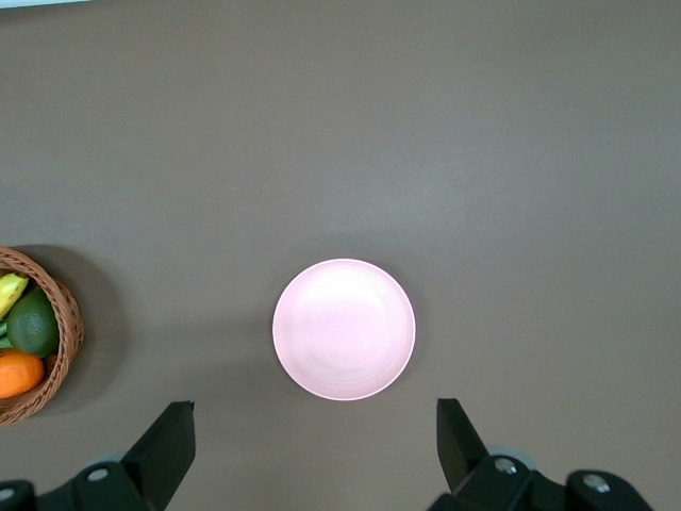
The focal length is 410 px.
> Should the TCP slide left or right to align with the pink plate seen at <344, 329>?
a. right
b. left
a
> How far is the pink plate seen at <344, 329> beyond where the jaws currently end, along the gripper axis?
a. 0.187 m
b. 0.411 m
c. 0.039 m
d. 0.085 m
b
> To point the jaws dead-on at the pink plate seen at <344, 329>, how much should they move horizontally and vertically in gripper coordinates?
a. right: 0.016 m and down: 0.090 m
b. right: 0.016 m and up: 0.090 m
a
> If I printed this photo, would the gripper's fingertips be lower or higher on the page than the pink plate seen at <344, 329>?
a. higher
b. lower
b
